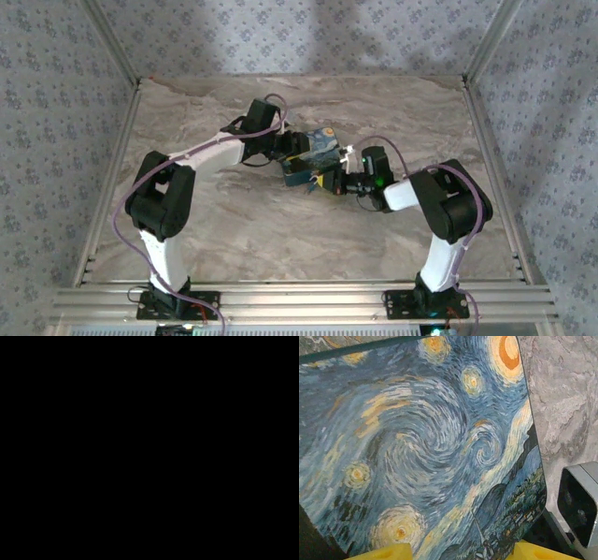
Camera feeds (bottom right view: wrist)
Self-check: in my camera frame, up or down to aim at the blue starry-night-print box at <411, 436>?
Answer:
Should be up.
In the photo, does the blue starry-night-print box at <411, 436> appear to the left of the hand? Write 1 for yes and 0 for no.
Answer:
1
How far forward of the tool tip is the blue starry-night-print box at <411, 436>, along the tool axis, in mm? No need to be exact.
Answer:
25 mm along the approach axis.
